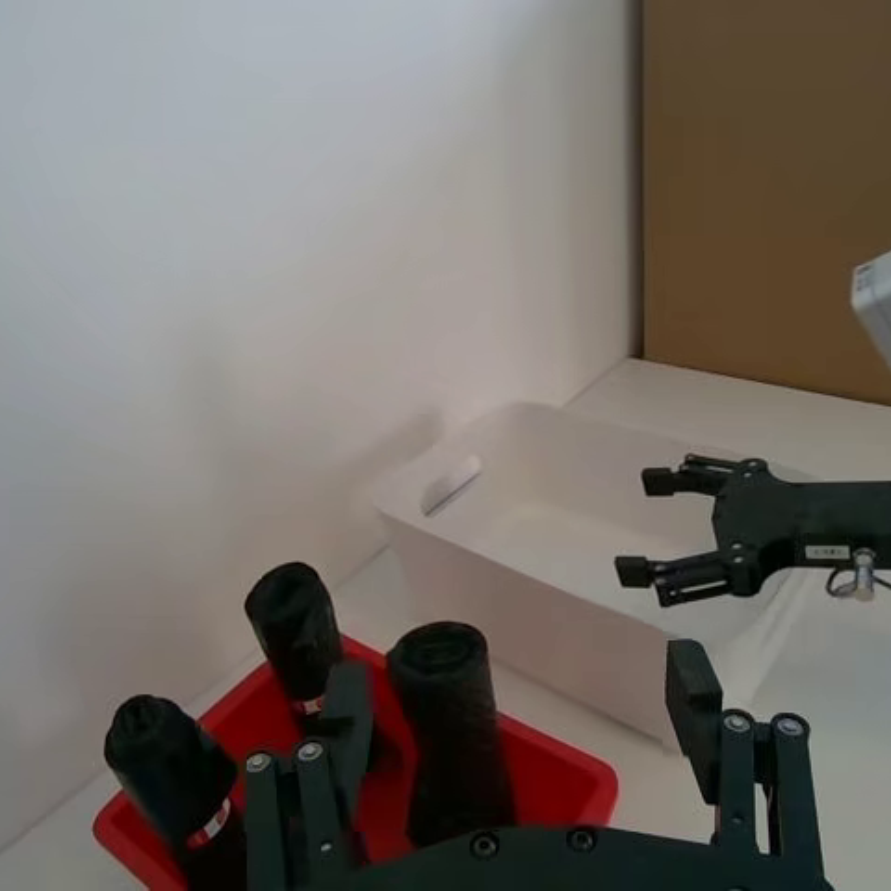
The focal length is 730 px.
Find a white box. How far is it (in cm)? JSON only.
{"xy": [511, 520], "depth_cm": 69.7}
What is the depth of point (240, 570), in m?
0.567
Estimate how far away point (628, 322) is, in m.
0.980
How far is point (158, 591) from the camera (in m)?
0.514
